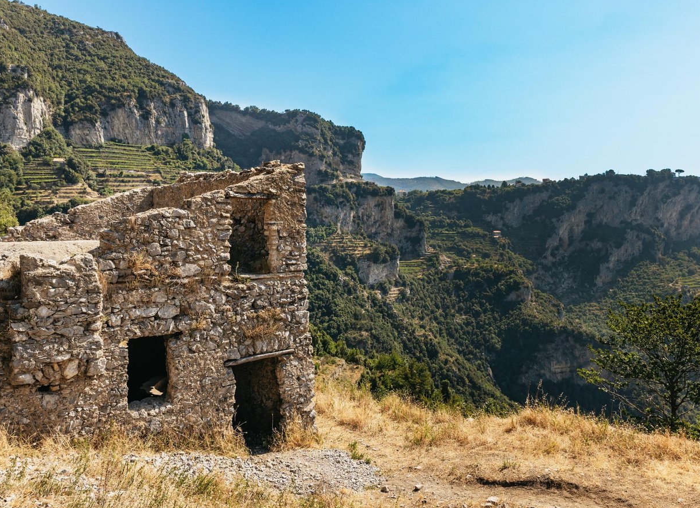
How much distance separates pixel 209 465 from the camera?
18.3ft

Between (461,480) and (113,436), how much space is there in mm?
4903

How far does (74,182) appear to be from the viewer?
65.3m

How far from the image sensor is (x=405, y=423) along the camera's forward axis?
28.0ft

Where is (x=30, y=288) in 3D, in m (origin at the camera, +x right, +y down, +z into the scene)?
(-3.84, 0.42, 4.85)

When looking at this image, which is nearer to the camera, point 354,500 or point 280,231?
point 354,500

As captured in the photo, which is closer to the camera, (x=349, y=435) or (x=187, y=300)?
(x=187, y=300)

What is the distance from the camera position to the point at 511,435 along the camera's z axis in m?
7.39

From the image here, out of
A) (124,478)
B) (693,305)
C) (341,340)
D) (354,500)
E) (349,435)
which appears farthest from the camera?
(341,340)

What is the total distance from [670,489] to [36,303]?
828 centimetres

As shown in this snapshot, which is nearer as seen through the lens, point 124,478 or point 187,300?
point 124,478

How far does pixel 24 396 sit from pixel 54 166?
269 ft

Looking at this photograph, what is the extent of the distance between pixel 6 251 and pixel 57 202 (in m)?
64.1

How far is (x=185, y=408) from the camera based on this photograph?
616 centimetres

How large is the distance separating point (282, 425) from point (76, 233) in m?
5.63

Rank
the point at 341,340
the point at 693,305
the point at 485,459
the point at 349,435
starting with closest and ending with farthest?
the point at 485,459
the point at 349,435
the point at 693,305
the point at 341,340

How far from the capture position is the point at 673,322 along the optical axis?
11.9 m

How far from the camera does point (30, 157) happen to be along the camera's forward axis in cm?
7326

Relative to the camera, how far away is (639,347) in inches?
485

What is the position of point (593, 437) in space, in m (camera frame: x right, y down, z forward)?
(4.12, 3.11, 6.91)

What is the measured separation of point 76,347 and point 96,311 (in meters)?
0.49

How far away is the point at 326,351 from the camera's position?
124 feet

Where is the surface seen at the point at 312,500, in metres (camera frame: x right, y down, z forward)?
(-0.47, 3.03, 5.01)
